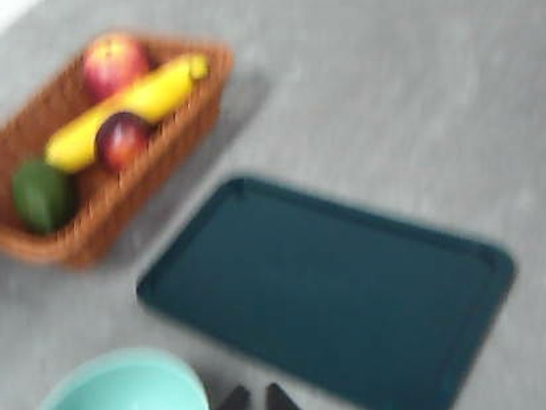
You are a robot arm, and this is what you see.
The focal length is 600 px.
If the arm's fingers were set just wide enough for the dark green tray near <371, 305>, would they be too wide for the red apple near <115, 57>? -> yes
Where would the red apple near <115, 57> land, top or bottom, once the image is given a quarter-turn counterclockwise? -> bottom
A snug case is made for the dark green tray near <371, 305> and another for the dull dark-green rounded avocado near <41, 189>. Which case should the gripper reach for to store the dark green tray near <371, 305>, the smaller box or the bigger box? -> the bigger box
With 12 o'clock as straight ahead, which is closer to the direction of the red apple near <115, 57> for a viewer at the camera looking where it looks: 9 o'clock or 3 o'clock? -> 9 o'clock
